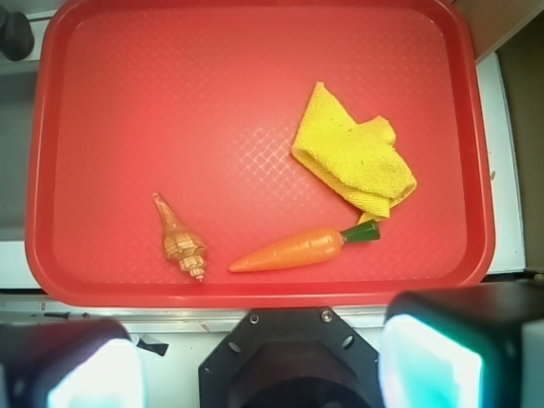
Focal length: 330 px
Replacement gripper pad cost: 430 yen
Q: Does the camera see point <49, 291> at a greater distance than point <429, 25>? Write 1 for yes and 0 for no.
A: 0
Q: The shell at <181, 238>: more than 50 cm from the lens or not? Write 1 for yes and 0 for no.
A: 0
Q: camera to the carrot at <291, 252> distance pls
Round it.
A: The camera is 27 cm from the carrot at <291, 252>.
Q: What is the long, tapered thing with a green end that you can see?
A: It is a carrot, probably a toy one.
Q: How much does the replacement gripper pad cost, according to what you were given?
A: The replacement gripper pad costs 430 yen.
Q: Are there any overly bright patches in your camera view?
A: Yes, there are bright, washed-out glowing patches near the bottom left and bottom right.
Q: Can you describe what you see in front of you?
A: I see a red tray holding a folded yellow cloth, an orange carrot with a green top and a brown spiral seashell, with dark gripper parts along the bottom edge.
